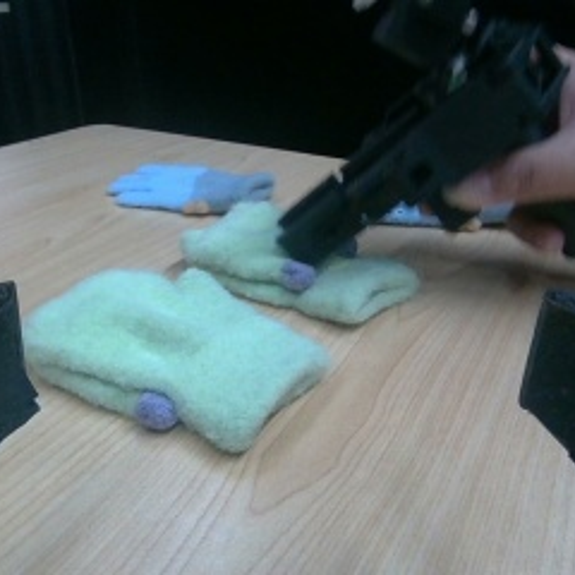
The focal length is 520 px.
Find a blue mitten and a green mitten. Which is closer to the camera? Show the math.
Blue mitten: pixel (195, 190), depth: about 38.5 cm
Green mitten: pixel (149, 343), depth: about 20.5 cm
Compare the depths: 20.5 < 38.5
Closer to the camera: green mitten
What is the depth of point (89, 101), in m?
1.37
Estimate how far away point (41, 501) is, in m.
0.16
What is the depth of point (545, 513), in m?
0.15
